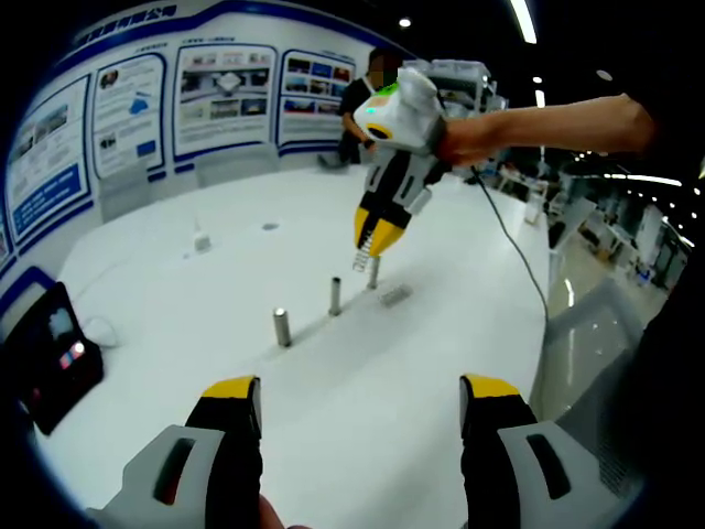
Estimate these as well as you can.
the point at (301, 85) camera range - 1.77 m
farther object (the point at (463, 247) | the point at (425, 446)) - The point at (463, 247)
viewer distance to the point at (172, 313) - 0.27 m
